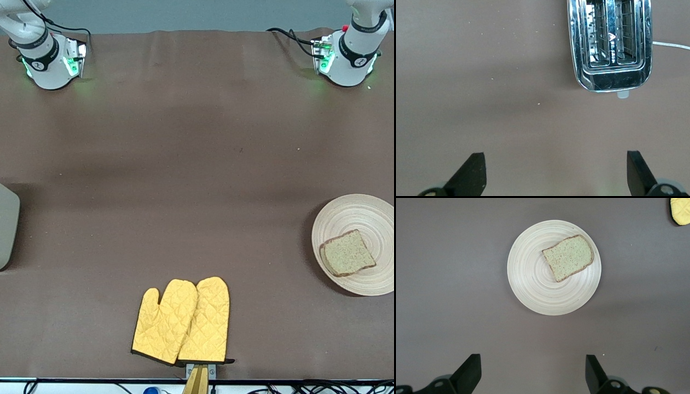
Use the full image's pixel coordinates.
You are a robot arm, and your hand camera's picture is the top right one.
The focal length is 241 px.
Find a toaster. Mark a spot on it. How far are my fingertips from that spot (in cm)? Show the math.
Where the fingertips would meet: pixel (556, 156), depth ~ 16.4 cm
Toaster: pixel (611, 23), depth ~ 44.7 cm
Forward = object depth - fingertip depth = 44.7 - 16.4 = 28.3 cm
Right of the fingertips ~ 8.3 cm
Down from the fingertips ~ -14.3 cm
Straight-line distance = sqrt(forward**2 + right**2 + down**2) = sqrt(28.3**2 + 8.3**2 + (-14.3)**2) = 32.8 cm
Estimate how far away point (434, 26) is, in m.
0.614
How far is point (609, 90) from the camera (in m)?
0.470
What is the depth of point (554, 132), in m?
0.670
